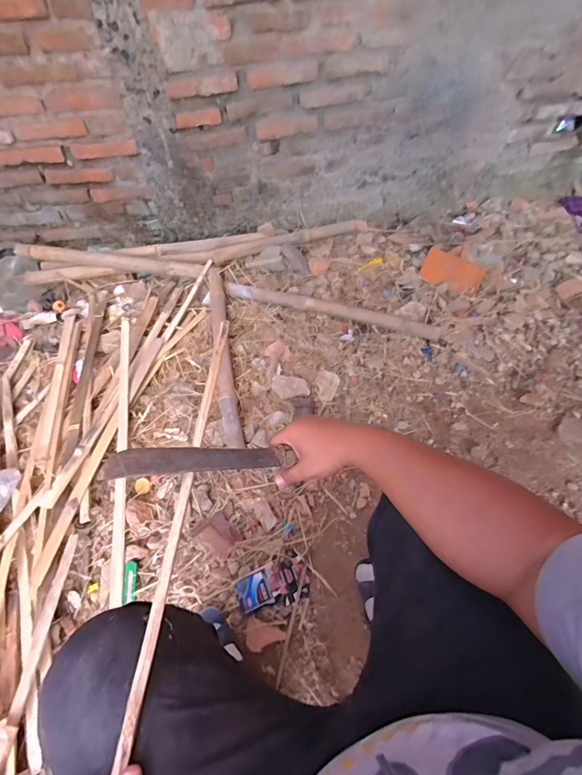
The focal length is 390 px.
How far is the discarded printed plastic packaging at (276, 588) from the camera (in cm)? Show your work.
Opposite edges: (236, 593), (308, 577)
True span: about 14.9 cm
Span in pixels = sqrt((308 - 236)^2 + (593 - 577)^2) = 74 px
Distance = focal length * true span / span in pixels = 390 * 14.9 / 74 = 78.5 cm
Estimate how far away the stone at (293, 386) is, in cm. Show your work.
Opposite edges: (271, 388), (309, 388)
True span: about 10.4 cm
Span in pixels = 309 - 271 = 38 px
Distance = focal length * true span / span in pixels = 390 * 10.4 / 38 = 106.7 cm
